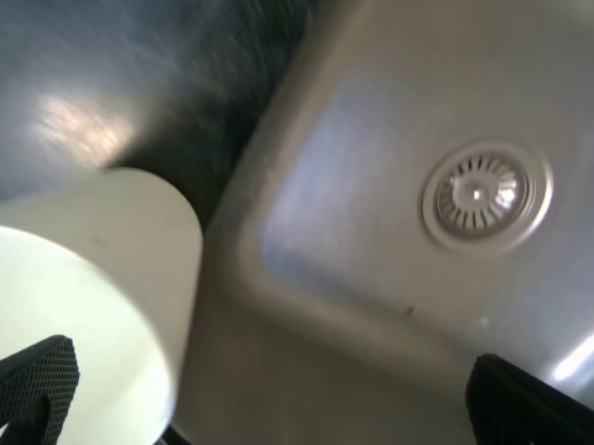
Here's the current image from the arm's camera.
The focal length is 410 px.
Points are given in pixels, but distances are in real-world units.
The segment joining point 17,187 and point 387,87 has a length of 15.1 centimeters.
The camera is separated from point 540,62 by 15.2 centimeters.
Seen from the camera, point 198,114 lies at a depth of 15.1 centimeters.
Checking point 568,289 against point 334,171, the farther from the camera turns out to be point 568,289.
Point 494,168 is at a depth of 16.6 centimeters.
Point 387,87 appears at a camera distance of 15.2 centimeters.
